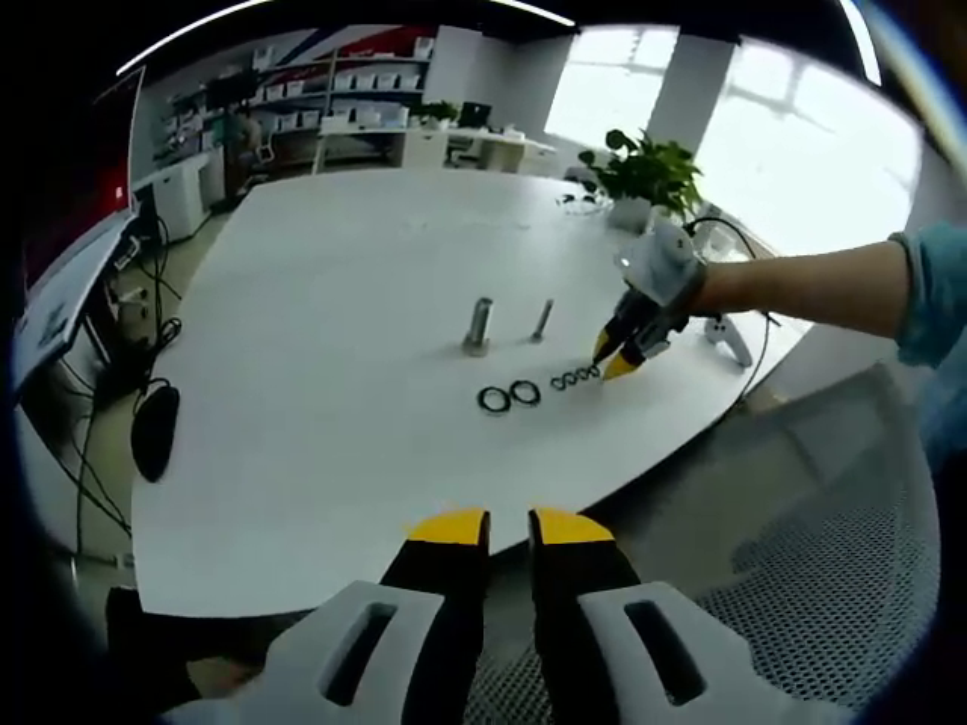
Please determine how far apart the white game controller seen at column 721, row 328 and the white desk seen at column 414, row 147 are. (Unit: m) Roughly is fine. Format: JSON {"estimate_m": 3.05}
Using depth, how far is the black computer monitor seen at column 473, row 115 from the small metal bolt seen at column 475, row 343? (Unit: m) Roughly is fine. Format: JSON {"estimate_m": 4.03}
